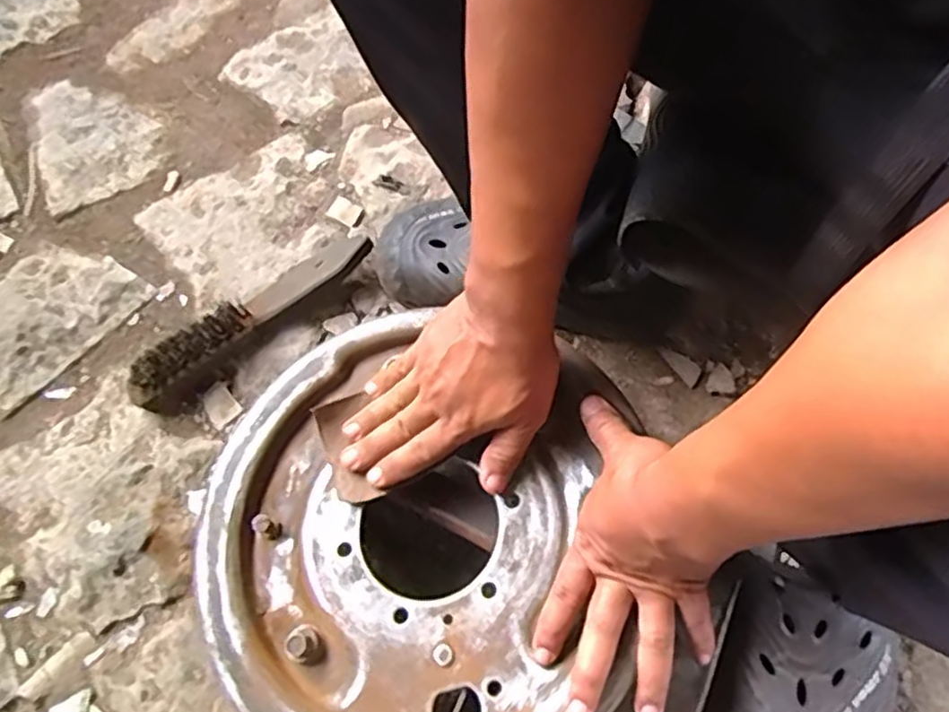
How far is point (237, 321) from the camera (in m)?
0.587
